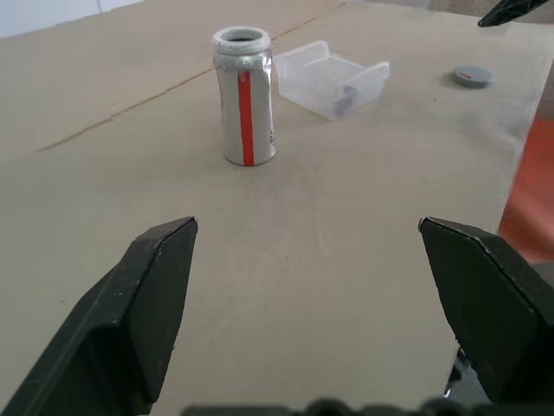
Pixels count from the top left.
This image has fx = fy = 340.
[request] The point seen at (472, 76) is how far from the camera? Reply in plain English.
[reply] It's roughly 44.0 cm from the lens.
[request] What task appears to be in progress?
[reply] Possibly picking up a tabletop object.
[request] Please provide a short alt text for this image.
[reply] A robot gripper faces a tabletop holding several small items.
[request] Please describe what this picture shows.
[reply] The picture shows a pale tabletop viewed between two dark gripper fingers, with a silver can bearing a red stripe, a clear plastic container and a small grey round object on it.
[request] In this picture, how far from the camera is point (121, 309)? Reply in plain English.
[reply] Somewhere near 6.0 cm.
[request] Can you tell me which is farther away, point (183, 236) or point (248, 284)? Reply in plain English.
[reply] I'd go with point (248, 284).
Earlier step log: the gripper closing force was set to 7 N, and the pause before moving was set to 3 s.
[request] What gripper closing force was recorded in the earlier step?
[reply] 7 N
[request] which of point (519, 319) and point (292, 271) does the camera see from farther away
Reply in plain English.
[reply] Point (292, 271), I'd say.
